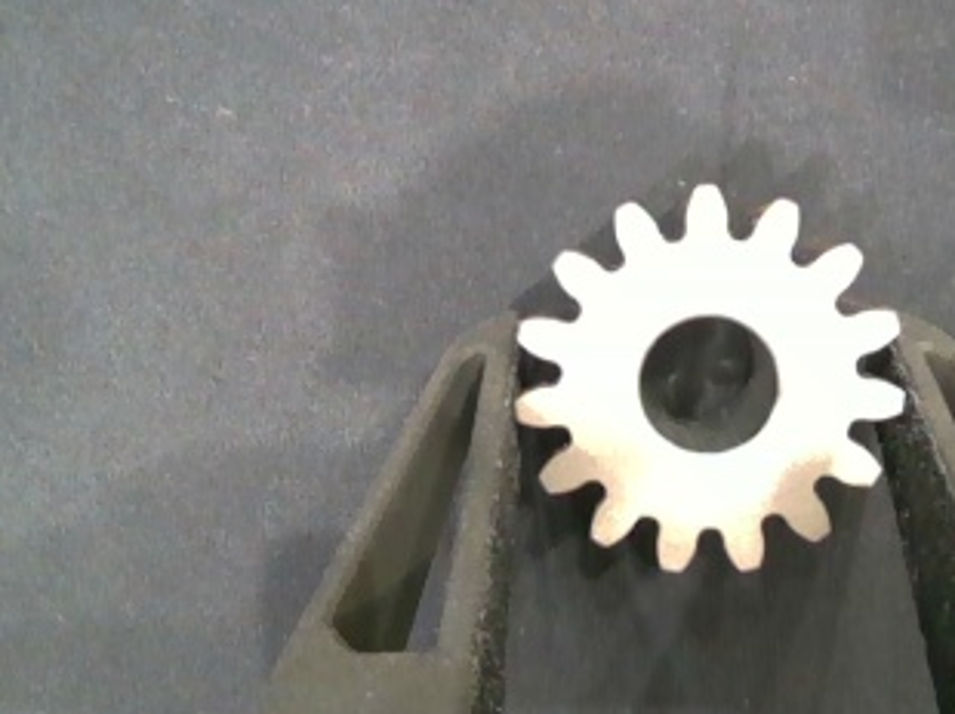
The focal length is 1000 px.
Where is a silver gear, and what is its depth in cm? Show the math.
Pixel: (700, 278)
Edges: (702, 186), (716, 530)
Span in pixels = sqrt((716 - 702)^2 + (530 - 186)^2) = 344 px
Real span: about 3.8 cm
Depth = focal length * real span / span in pixels = 1000 * 3.8 / 344 = 11.0 cm
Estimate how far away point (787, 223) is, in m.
0.107
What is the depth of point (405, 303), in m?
0.130
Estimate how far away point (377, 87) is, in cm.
12.5
